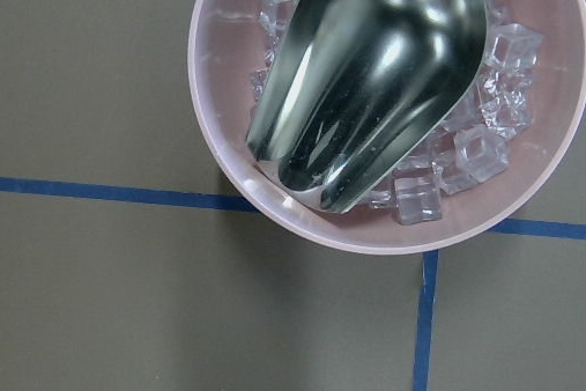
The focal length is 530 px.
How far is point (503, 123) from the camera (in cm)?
30.8
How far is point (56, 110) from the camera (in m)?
0.38
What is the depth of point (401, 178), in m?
0.31
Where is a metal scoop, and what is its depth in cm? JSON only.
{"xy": [380, 52], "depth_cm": 28.2}
